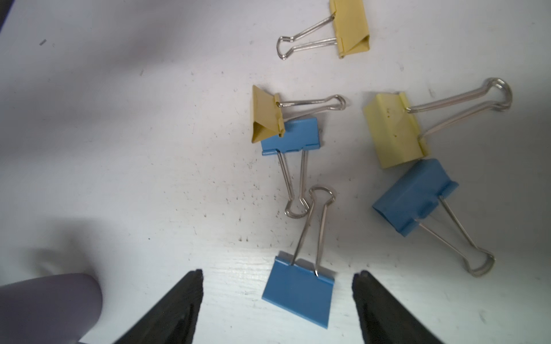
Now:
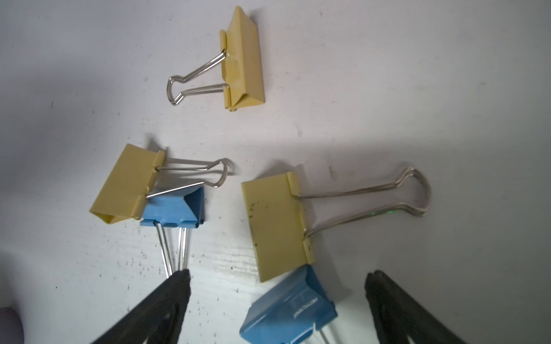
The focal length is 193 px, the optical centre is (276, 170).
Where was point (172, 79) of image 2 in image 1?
[282, 38]
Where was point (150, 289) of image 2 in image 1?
[265, 216]
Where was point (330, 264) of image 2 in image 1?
[439, 158]
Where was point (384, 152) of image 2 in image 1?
[470, 73]
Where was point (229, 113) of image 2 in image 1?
[337, 60]
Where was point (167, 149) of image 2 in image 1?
[278, 94]
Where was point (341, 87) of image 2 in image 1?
[431, 34]
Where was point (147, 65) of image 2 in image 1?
[252, 32]
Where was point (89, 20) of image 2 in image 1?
[187, 1]
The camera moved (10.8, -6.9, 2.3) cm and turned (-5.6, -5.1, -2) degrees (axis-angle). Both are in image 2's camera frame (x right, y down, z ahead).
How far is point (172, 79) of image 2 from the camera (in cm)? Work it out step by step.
Same point in image 1: (282, 38)
Lens distortion: small, but non-square pixels can throw off triangulation
Depth ≈ 15.4 cm
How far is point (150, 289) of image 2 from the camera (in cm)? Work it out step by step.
Same point in image 1: (265, 216)
Lens distortion: small, but non-square pixels can throw off triangulation
Depth ≈ 15.7 cm
